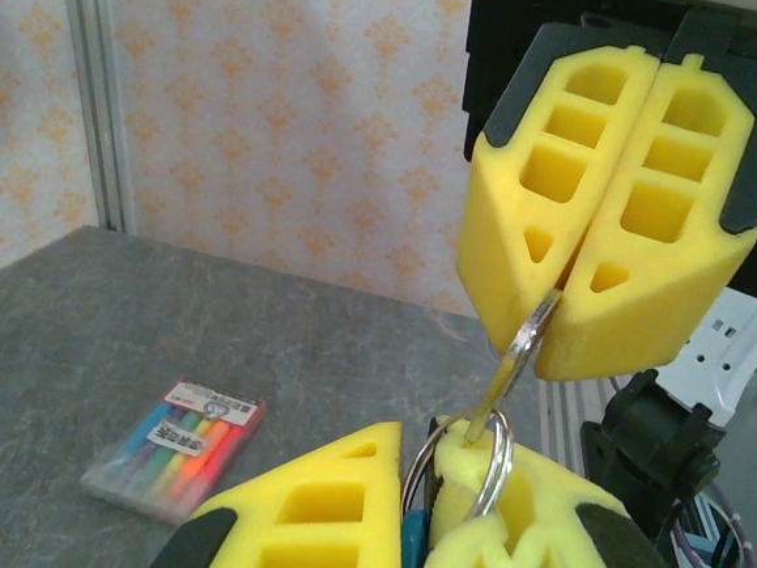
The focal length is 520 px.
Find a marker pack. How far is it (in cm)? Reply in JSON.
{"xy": [166, 463], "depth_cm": 43.6}
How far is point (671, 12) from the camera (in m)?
0.114
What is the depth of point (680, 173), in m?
0.095
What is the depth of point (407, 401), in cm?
57.4
